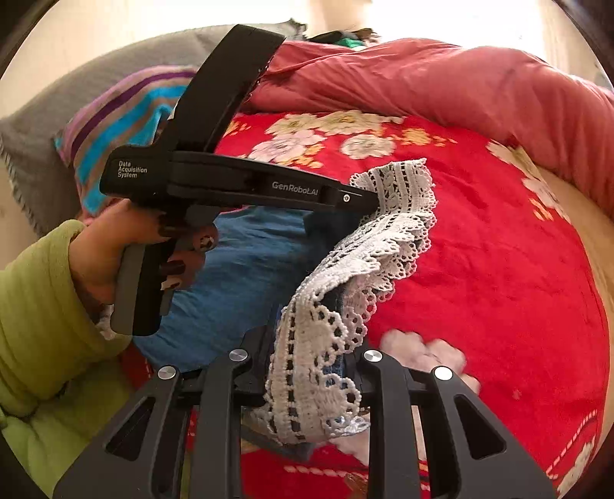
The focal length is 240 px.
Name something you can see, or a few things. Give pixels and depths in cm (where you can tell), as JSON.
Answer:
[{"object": "striped pillow", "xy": [127, 115], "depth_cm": 44.4}, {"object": "blue pants", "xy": [246, 269], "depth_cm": 22.1}, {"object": "lace hem", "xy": [384, 246]}]

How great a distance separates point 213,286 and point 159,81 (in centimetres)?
72.6

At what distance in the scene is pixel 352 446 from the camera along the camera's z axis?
0.109m

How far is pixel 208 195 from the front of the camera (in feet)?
0.287

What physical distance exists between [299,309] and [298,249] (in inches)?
5.73

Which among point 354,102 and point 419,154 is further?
point 354,102

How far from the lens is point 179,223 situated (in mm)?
97

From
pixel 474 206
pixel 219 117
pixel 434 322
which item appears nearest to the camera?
pixel 219 117

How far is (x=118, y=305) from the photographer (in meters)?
0.116

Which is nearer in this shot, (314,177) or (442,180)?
(314,177)

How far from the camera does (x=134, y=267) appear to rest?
11.0 centimetres

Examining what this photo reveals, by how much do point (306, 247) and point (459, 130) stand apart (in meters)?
0.477

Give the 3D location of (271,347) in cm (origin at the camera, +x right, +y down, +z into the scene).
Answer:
(-1.3, 3.9, 9.0)

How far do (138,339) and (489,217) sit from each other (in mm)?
412

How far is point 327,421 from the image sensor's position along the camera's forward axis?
6.6cm

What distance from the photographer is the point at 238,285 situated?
0.209 meters

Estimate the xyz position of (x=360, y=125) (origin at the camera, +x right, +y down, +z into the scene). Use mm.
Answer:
(131, -295, 480)

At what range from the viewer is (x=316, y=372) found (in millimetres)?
74
